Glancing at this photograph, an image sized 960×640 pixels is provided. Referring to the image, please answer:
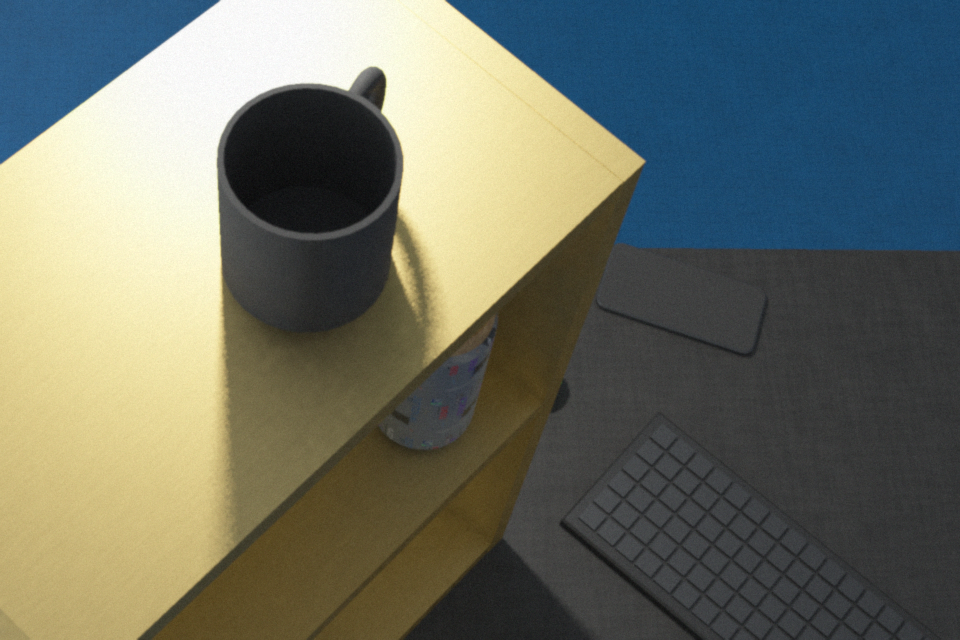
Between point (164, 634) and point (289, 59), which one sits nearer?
point (289, 59)

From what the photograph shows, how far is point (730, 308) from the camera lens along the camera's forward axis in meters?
1.402

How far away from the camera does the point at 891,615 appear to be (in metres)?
1.279

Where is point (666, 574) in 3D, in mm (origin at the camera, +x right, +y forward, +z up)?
(146, 1273, -199)

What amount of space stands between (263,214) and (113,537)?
6.69 inches

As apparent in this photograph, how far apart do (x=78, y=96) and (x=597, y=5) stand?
86.2 centimetres

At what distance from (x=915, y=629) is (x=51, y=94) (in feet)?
5.566

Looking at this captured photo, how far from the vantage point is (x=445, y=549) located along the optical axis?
1.260 m

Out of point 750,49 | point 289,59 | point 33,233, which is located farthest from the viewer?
point 750,49

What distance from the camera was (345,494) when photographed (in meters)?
0.990

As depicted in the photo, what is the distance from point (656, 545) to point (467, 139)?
1.864 ft

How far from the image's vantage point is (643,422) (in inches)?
53.16

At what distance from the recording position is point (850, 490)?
4.410 ft

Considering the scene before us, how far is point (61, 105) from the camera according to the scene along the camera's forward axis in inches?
98.50

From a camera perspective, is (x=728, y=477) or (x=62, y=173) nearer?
(x=62, y=173)

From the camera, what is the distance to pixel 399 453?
100.7 centimetres

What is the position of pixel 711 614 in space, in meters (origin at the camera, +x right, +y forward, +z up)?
(0.180, 1.262, -0.229)

